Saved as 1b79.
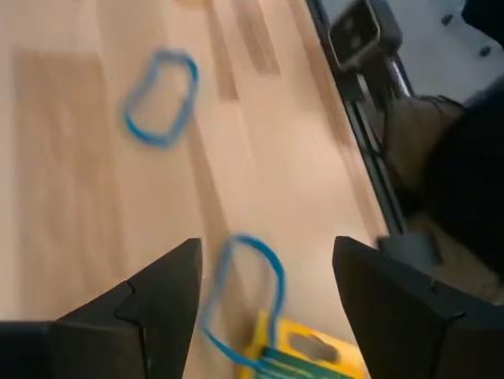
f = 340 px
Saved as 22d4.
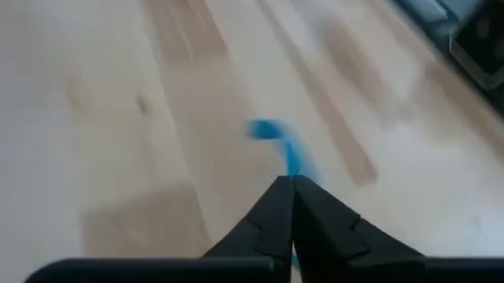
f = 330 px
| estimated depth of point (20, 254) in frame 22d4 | 13 cm |
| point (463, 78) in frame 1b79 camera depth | 227 cm |
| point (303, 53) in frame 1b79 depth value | 29 cm |
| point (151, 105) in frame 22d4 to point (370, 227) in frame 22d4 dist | 13 cm |
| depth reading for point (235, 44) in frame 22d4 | 21 cm |
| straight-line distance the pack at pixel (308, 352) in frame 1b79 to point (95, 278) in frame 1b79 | 11 cm |
